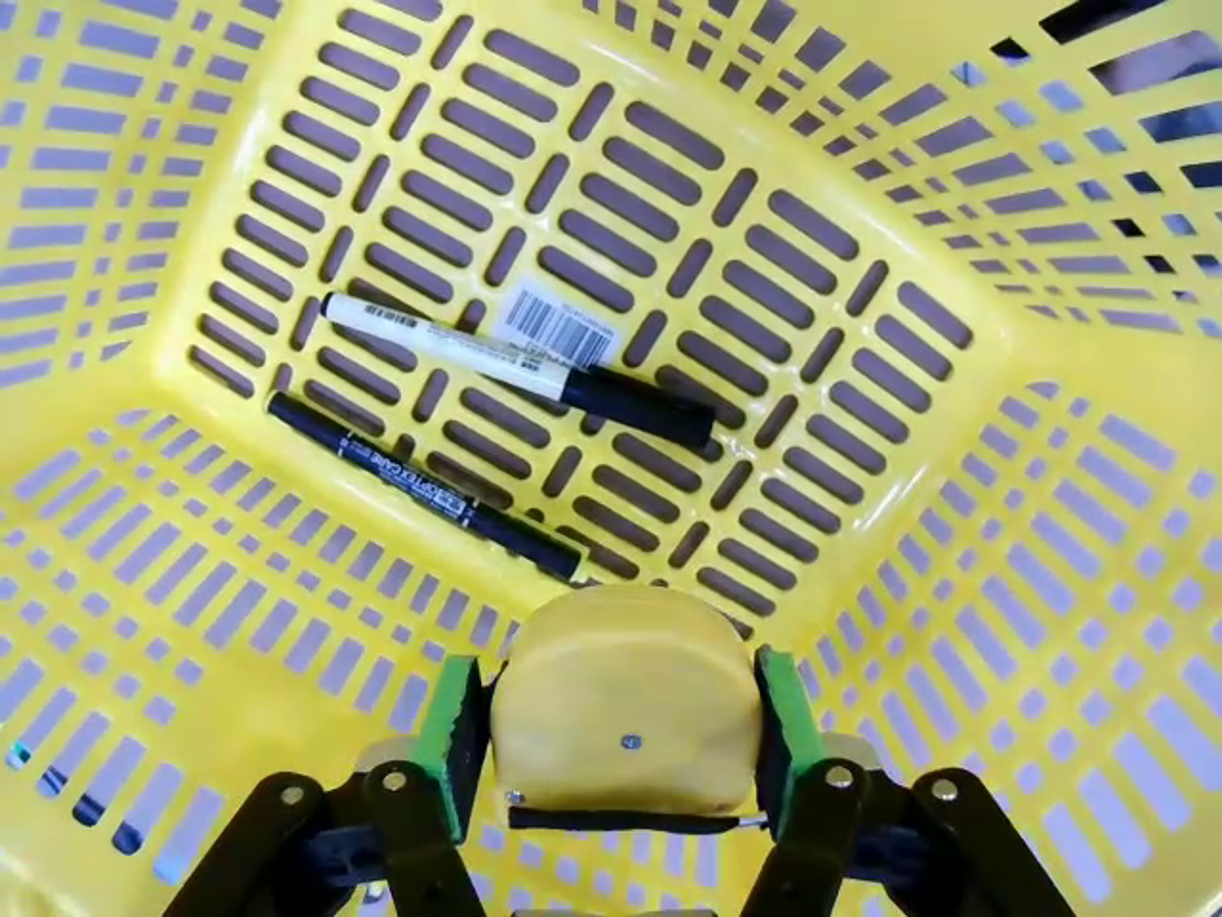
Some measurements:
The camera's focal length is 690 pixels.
From the viewpoint of this photo, the round yellow tape measure at (621, 707) is 12.1 cm away.
From the viewpoint of this photo, the slim black pen at (421, 482) is 23.8 cm away.
From the viewpoint of this photo, the basket at (991, 442) is 20.9 cm away.
Measured across, the round yellow tape measure at (621, 707) comes to 4.9 cm.
